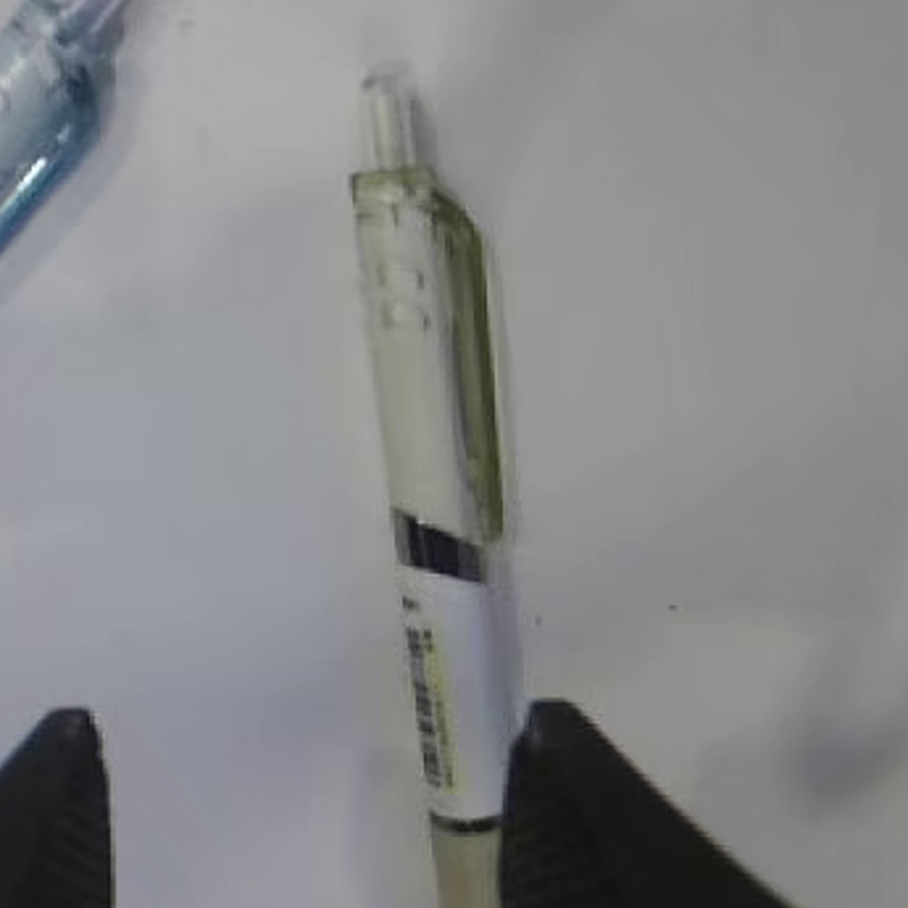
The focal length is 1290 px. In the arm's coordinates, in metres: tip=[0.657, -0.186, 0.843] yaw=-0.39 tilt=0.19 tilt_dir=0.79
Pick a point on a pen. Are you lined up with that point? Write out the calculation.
Pen: pixel (419, 243)
Spot straight below the gripper: (266, 567)
Error right in the picture ~ 0.018 m
Error up in the picture ~ 0.042 m
Picture right, in the arm's axes = (cos(yaw), sin(yaw)) = (cos(-0.39), sin(-0.39)) = (0.925, -0.380)
Picture up, in the arm's axes = (-sin(yaw), cos(yaw)) = (0.380, 0.925)
Move = error right * picture right + error up * picture up = 0.018 * (0.925, -0.380) + 0.042 * (0.380, 0.925) = (0.033, 0.032) m
Target = tip + move = (0.657, -0.186) + (0.033, 0.032) = (0.690, -0.154) m
Distance to move = sqrt(0.033**2 + 0.032**2) = 0.046 m
Lined up (within 0.02 m)? 0.046 >= 0.02, so no
